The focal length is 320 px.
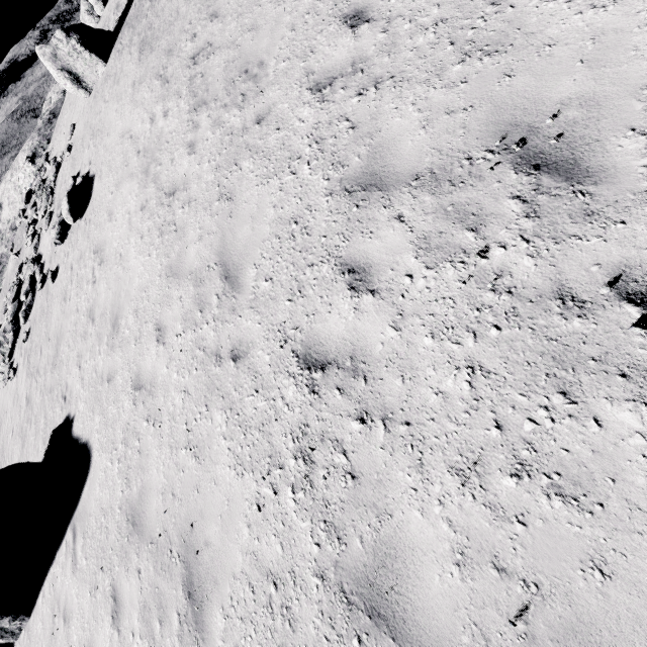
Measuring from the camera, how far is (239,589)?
3.51 metres

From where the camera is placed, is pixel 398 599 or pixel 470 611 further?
pixel 398 599

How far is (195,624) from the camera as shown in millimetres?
3771

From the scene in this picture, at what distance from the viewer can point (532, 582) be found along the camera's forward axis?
2184 millimetres

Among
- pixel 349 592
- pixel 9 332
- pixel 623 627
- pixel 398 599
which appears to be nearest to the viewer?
pixel 623 627

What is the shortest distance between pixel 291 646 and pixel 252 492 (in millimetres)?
1375

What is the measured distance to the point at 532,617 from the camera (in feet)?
7.02

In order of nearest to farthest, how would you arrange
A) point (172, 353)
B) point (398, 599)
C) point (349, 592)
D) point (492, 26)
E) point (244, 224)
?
point (398, 599), point (349, 592), point (492, 26), point (244, 224), point (172, 353)

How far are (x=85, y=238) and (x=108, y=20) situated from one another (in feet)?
60.5

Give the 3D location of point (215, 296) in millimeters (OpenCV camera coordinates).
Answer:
(-1713, -426, 5148)

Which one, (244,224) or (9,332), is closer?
(244,224)

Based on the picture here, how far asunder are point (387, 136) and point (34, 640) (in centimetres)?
1100

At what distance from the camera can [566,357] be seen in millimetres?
2389

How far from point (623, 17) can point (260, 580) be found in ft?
20.5

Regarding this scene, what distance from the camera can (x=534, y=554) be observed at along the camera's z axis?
2213 mm

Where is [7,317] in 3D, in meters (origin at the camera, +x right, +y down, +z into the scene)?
(-15.24, -0.27, 15.60)

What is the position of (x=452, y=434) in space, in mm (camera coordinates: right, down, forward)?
(1068, 917, 2680)

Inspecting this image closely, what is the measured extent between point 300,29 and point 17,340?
56.1ft

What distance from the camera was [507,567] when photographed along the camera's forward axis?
89.4 inches

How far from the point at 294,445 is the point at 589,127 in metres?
3.99

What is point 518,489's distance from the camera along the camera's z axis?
2.35m

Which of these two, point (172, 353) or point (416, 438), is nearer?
point (416, 438)

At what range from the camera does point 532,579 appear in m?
2.19
